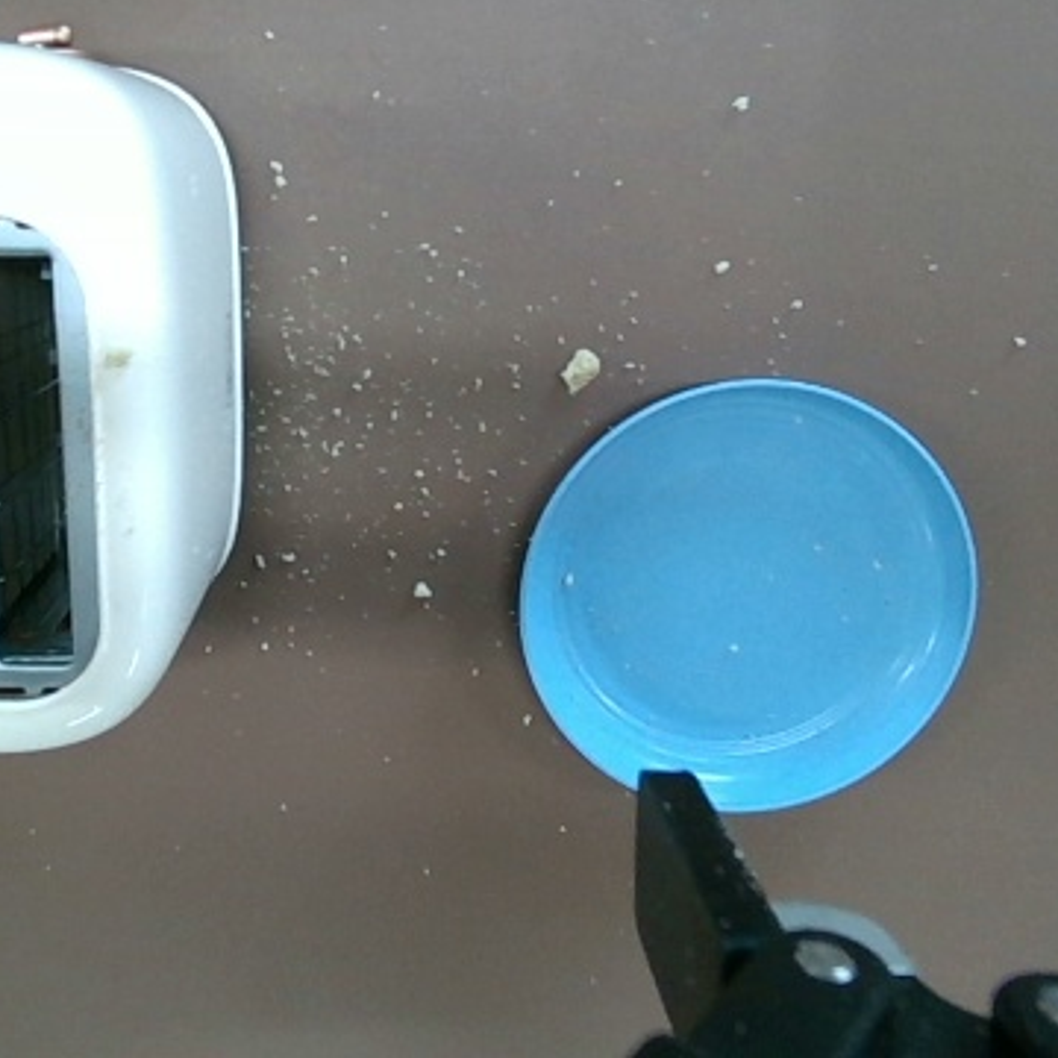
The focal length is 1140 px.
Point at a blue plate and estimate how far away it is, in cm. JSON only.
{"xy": [750, 609], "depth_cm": 51.4}
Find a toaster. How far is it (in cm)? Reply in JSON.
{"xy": [45, 189], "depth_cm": 32.8}
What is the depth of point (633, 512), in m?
0.504
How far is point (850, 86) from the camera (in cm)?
48.1
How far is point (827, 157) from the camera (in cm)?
48.5
